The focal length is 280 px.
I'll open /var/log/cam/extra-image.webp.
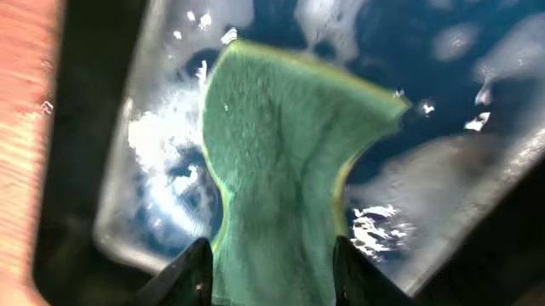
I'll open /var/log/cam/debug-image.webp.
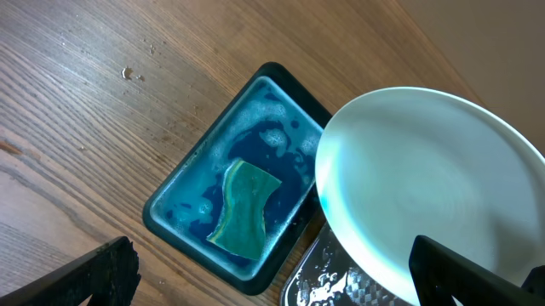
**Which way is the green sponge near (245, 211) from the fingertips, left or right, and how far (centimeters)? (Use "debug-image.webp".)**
3.7 cm to the left, roughly.

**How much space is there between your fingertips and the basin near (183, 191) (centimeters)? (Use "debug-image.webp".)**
28.2 cm from the fingertips.

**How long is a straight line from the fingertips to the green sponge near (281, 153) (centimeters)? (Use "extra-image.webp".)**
Distance is 4.0 cm.

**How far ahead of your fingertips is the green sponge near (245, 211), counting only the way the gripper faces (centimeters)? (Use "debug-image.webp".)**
That'd be 23.5 cm.

